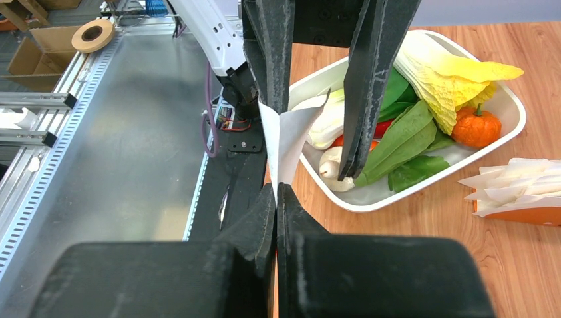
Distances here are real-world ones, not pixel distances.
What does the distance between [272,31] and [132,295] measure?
0.300 ft

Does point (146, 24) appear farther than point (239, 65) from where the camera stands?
Yes

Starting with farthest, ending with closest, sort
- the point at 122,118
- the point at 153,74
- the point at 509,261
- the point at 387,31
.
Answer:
the point at 153,74
the point at 122,118
the point at 509,261
the point at 387,31

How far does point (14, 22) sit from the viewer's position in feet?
7.44

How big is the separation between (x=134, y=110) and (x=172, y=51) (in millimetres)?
193

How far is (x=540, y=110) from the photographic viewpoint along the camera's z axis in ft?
1.75

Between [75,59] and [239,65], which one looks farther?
[75,59]

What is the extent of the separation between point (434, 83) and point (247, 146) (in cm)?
35.4

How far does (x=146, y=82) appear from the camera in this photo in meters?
0.70

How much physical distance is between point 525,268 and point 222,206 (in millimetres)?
488

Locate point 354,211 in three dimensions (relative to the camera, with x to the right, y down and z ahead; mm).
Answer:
(108, 76, 419)

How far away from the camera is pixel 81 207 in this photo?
0.57 metres

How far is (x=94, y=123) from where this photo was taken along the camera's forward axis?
66.9 centimetres

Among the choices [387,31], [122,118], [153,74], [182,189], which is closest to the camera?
[387,31]

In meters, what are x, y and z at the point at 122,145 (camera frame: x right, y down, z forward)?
(-0.350, -0.030, 0.626)

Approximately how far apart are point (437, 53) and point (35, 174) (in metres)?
0.85

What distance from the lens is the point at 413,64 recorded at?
1.668ft

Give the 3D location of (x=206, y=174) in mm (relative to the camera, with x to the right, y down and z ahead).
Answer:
(-146, 30, 563)

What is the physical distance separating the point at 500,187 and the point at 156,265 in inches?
19.31

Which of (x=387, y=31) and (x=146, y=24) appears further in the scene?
(x=146, y=24)

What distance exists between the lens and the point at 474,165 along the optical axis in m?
0.50

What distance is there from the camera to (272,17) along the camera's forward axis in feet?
0.32

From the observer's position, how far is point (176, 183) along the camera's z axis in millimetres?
566
